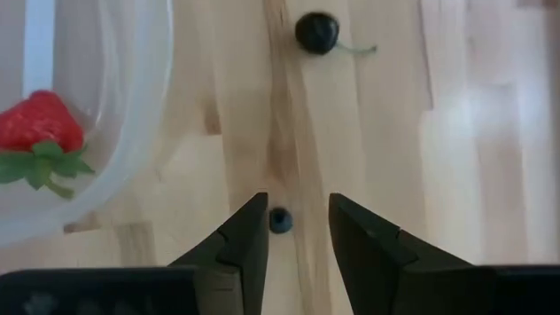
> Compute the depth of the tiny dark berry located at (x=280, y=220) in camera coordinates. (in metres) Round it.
The distance between the lens and the tiny dark berry located at (x=280, y=220) is 0.18 m.
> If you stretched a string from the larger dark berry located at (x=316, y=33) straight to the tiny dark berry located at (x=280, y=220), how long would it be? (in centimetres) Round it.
Measured point to point, the larger dark berry located at (x=316, y=33) and the tiny dark berry located at (x=280, y=220) are 11 cm apart.
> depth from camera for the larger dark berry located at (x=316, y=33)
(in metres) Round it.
The larger dark berry located at (x=316, y=33) is at a depth of 0.16 m.
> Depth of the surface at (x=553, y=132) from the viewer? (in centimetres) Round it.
The surface at (x=553, y=132) lies at roughly 23 cm from the camera.
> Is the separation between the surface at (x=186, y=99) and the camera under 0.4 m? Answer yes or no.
Yes
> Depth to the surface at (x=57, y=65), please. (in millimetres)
The surface at (x=57, y=65) has a depth from the camera of 148 mm.
